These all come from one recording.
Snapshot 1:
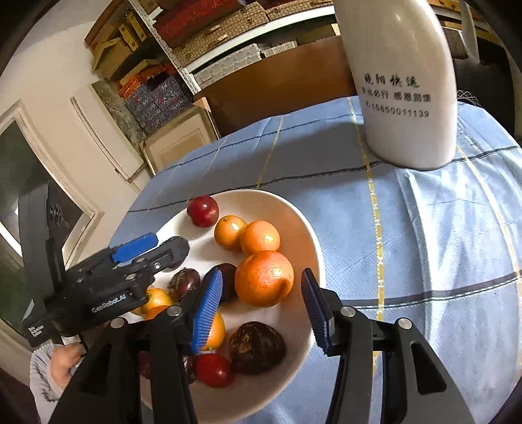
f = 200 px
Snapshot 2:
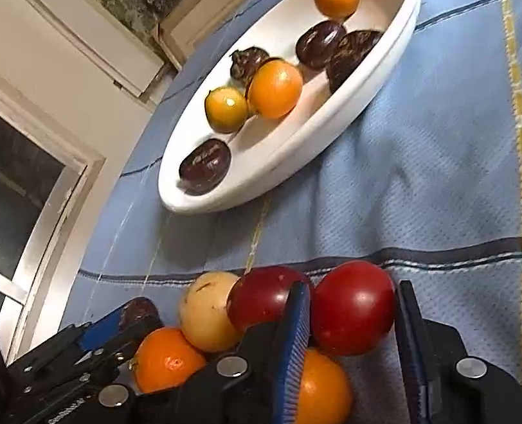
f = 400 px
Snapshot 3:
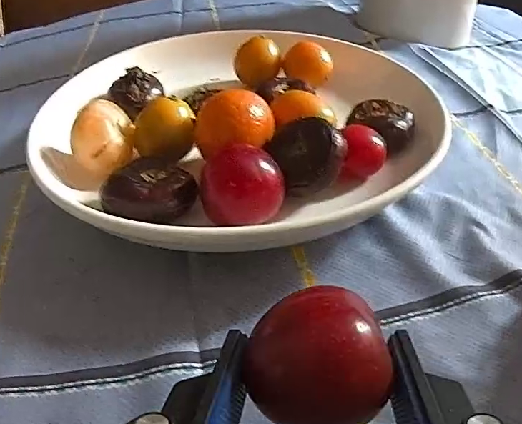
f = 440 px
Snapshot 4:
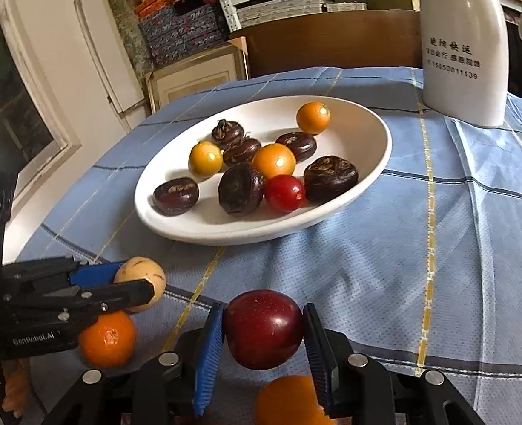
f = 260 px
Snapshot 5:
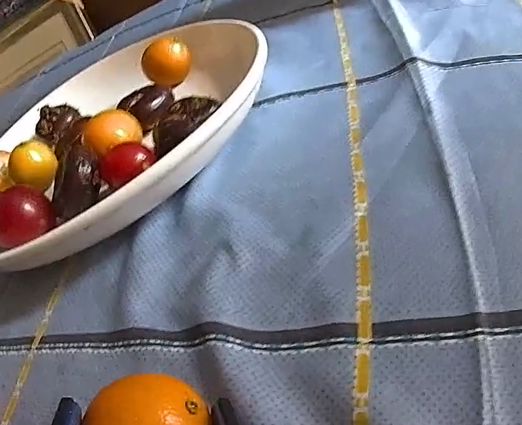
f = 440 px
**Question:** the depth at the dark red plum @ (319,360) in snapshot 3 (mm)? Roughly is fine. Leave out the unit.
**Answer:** 93

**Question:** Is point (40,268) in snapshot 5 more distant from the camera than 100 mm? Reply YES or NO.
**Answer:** YES.

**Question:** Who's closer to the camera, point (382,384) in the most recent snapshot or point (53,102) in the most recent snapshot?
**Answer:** point (382,384) in the most recent snapshot

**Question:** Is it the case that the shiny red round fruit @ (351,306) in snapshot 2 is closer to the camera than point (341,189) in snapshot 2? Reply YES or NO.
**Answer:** YES.

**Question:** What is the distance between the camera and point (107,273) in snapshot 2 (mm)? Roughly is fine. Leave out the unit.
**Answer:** 449

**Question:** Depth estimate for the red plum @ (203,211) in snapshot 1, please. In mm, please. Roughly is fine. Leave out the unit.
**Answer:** 226

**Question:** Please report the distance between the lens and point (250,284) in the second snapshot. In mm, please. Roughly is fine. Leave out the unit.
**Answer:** 159

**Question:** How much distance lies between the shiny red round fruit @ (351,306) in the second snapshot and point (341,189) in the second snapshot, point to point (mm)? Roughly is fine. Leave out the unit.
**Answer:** 91

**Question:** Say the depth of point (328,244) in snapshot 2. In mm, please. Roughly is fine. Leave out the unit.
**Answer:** 182

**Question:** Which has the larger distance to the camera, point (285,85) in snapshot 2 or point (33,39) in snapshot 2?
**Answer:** point (33,39) in snapshot 2

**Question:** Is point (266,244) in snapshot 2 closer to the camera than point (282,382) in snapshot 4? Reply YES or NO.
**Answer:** NO.

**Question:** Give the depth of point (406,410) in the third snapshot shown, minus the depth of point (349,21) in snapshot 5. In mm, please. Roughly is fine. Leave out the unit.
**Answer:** -234

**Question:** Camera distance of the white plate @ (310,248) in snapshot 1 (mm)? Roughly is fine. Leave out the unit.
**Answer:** 148

